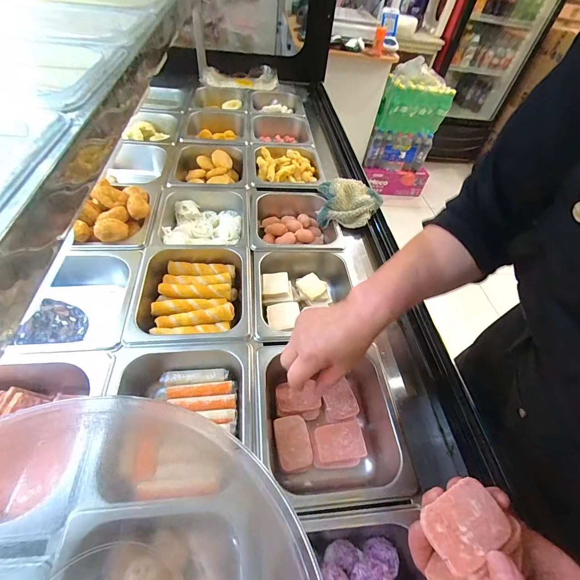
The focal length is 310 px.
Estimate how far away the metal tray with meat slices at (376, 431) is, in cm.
36.8
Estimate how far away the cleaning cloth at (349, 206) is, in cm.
57.3
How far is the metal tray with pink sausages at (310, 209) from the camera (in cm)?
58.0
